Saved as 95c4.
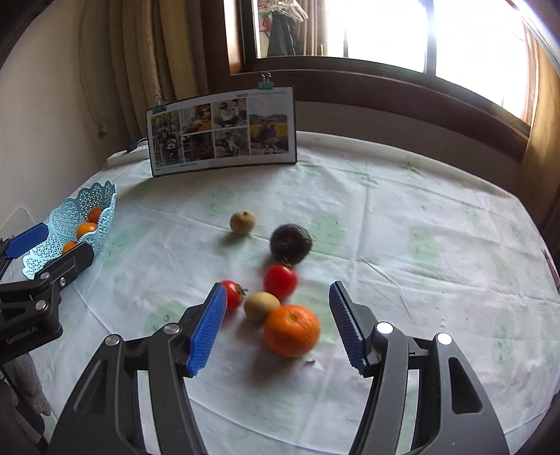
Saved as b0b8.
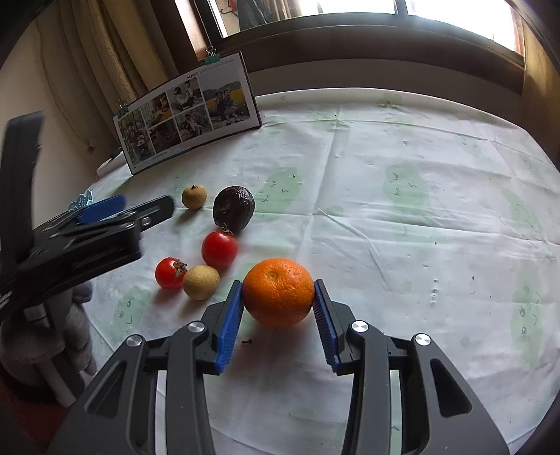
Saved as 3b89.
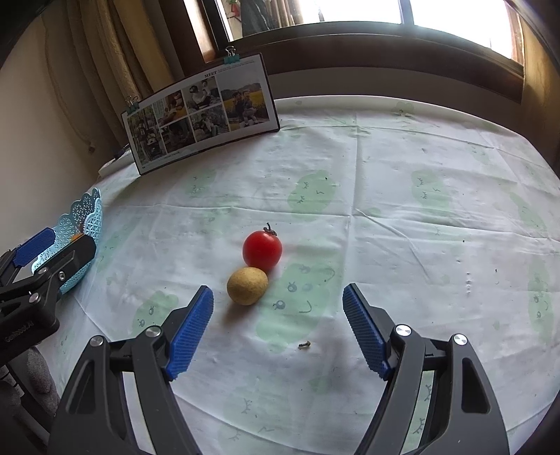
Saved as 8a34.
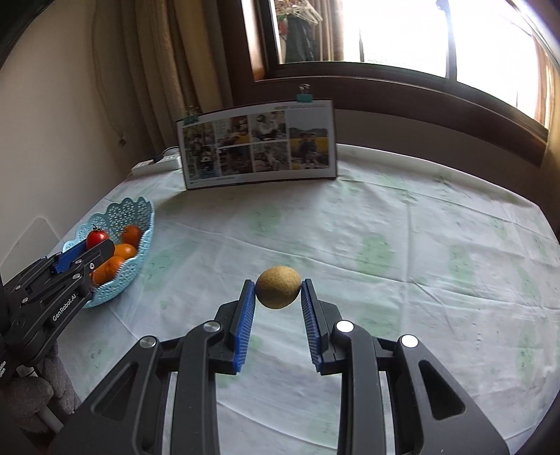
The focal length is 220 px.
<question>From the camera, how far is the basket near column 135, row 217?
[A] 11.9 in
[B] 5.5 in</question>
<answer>A</answer>
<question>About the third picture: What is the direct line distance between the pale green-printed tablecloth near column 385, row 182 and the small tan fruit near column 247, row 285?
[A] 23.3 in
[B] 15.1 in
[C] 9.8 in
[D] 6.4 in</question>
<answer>D</answer>
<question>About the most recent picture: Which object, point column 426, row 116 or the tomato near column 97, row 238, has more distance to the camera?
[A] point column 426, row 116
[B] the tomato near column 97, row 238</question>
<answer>A</answer>
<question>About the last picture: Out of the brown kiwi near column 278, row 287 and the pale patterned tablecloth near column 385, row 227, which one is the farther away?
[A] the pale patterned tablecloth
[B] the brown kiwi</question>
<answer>A</answer>
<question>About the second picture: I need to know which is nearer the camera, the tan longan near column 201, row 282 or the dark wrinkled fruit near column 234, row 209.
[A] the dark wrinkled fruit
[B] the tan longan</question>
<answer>B</answer>
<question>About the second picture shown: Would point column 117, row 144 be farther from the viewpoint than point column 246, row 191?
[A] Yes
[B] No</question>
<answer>A</answer>
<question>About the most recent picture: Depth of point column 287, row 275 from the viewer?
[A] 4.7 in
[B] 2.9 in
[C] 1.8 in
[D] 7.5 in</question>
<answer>A</answer>
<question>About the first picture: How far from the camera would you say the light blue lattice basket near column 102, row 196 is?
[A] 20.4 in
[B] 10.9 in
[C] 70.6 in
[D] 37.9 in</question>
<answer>B</answer>
